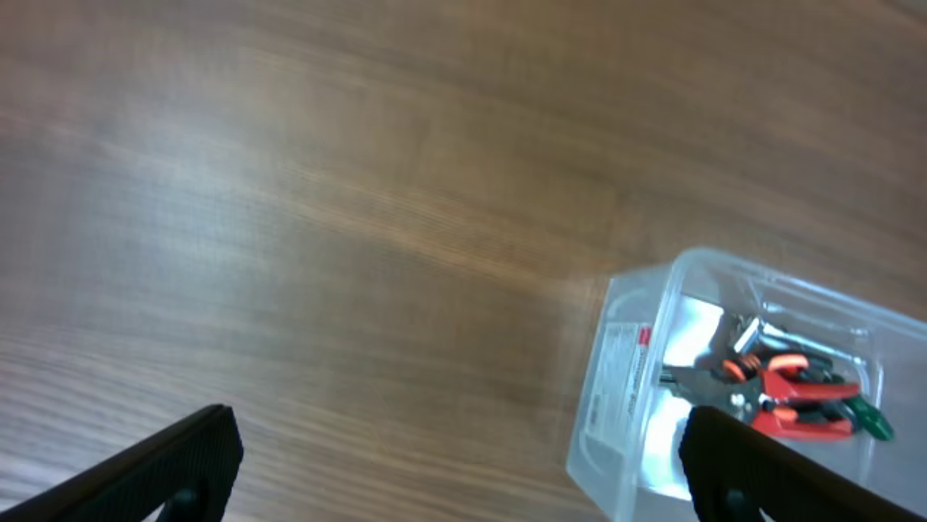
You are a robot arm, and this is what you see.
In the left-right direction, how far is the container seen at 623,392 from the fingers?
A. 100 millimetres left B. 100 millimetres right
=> B
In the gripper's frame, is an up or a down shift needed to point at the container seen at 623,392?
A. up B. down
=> B
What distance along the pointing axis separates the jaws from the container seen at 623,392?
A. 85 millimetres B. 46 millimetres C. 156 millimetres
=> C
